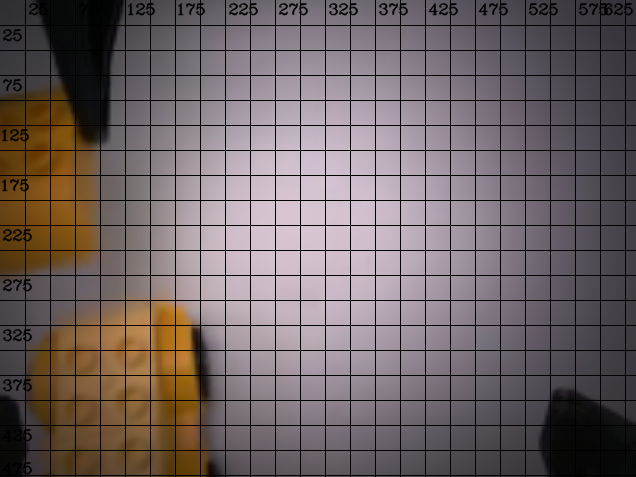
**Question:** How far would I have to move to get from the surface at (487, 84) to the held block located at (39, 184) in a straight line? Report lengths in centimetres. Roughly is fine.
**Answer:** 23 centimetres

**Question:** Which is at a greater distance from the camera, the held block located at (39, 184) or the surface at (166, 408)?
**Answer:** The surface at (166, 408)

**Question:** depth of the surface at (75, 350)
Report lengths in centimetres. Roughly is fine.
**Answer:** 17 centimetres

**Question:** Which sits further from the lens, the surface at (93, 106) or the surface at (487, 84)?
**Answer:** The surface at (487, 84)

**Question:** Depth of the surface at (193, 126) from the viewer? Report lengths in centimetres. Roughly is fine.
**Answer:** 27 centimetres

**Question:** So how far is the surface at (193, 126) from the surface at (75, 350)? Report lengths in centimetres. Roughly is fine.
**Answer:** 13 centimetres

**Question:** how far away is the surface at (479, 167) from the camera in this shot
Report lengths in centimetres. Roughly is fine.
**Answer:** 27 centimetres

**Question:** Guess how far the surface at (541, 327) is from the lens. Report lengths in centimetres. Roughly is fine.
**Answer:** 23 centimetres

